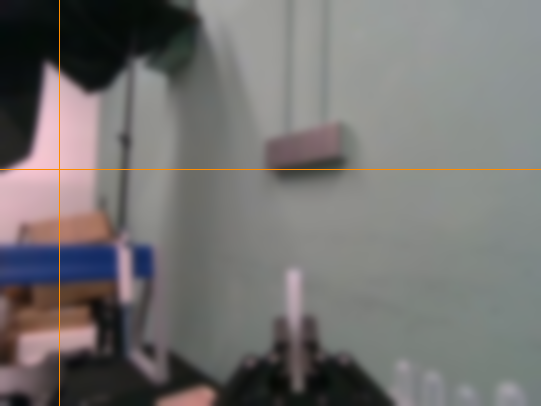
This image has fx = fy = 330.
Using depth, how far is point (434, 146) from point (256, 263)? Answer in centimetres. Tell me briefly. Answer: Going straight from point (434, 146) to point (256, 263) covers 60.7 centimetres.
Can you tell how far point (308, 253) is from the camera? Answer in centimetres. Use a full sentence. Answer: Seen from the camera, point (308, 253) lies at a depth of 88.0 centimetres.
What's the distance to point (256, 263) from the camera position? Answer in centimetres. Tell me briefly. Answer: The camera sees point (256, 263) at a depth of 103.6 centimetres.
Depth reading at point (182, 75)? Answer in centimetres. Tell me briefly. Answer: The camera sees point (182, 75) at a depth of 151.7 centimetres.
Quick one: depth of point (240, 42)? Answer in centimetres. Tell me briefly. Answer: In camera coordinates, point (240, 42) has a depth of 118.7 centimetres.
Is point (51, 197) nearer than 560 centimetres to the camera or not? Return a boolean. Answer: True
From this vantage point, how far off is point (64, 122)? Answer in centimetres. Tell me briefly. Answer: Along the camera's viewing axis, point (64, 122) is 236.9 centimetres out.
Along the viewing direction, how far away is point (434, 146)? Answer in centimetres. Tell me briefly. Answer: Measured from the camera, point (434, 146) is 65.7 centimetres away.
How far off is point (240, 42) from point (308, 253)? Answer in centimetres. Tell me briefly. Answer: The straight-line distance between point (308, 253) and point (240, 42) is 80.5 centimetres.
